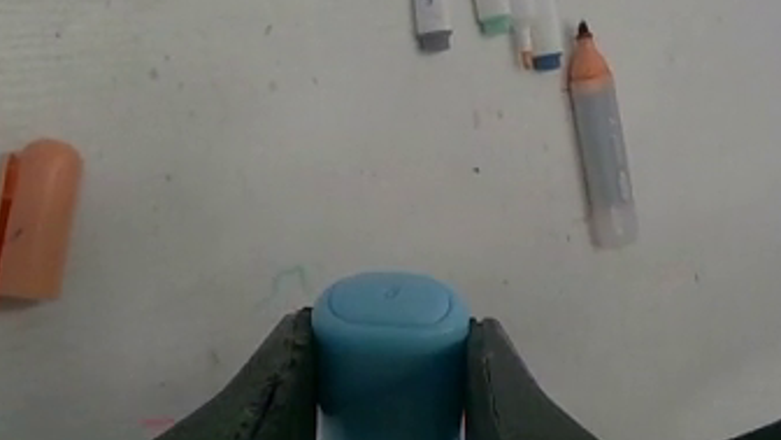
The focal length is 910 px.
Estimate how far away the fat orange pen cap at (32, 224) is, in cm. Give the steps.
Physical span ≈ 3.9 cm
Edges: (20, 298), (47, 139)
Apparent span = √((47 - 20)² + (298 - 139)²) = 161 px
Depth = focal length · physical span / apparent span = 910 · 3.9 / 161 = 22.0 cm
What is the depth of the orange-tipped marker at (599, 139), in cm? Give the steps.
Physical span ≈ 10.4 cm
Edges: (581, 22), (617, 245)
Apparent span = √((617 - 581)² + (245 - 22)²) = 226 px
Depth = focal length · physical span / apparent span = 910 · 10.4 / 226 = 41.9 cm
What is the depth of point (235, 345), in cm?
28.2
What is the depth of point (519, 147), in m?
0.38
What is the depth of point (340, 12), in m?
0.32
